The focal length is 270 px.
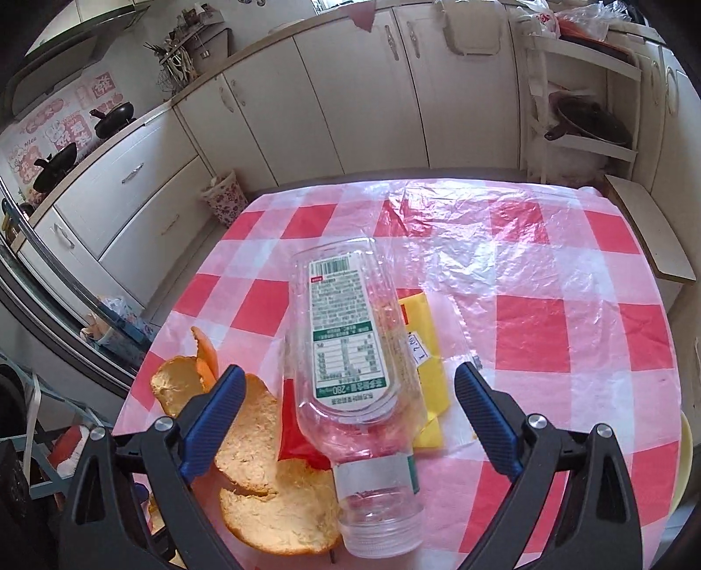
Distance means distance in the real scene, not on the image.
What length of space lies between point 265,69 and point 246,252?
37.75 inches

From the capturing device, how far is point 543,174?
1.974 feet

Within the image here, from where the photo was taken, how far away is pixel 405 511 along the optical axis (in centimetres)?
8.6

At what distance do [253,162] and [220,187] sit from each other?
20.1cm

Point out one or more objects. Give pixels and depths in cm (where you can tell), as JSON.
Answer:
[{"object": "white cabinets", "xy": [350, 88], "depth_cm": 76.1}, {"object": "floral waste bin", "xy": [224, 197], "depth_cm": 113.8}, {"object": "empty clear plastic bottle", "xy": [350, 351]}, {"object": "yellow wrapper", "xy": [427, 347], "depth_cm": 14.8}, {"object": "crinkled clear plastic sheet", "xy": [473, 246]}]

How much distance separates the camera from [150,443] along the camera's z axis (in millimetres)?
53

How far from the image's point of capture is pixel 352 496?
90 millimetres

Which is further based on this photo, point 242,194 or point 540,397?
point 242,194

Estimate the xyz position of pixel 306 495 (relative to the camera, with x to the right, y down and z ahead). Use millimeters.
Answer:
(-23, 108, 114)

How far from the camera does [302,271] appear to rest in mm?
137

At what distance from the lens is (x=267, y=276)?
0.253 m

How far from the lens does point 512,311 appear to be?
0.160 m

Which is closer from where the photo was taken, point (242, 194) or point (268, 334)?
point (268, 334)

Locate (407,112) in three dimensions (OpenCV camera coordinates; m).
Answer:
(0.203, -0.643, 0.785)

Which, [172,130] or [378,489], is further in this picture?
[172,130]

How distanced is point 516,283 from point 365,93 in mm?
924

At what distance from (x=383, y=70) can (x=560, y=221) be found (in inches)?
33.25

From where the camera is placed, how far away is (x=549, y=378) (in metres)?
0.125
